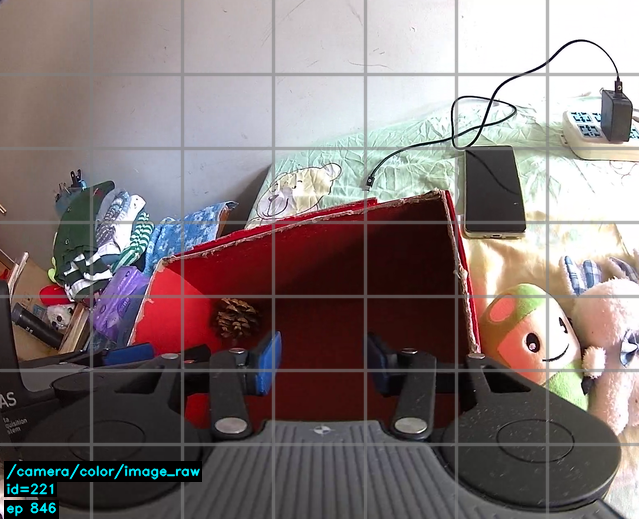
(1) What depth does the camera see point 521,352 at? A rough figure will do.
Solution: I'd estimate 17 centimetres.
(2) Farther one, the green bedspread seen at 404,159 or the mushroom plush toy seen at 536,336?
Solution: Probably the green bedspread.
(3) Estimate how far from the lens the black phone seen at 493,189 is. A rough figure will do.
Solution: The camera is 33 centimetres from the black phone seen at 493,189.
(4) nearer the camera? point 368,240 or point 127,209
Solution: Point 368,240 is nearer.
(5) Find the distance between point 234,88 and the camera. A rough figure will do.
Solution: Somewhere near 50 centimetres.
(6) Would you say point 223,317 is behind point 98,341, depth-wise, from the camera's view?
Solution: nope
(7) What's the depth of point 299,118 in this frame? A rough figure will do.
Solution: I'd say 55 centimetres.
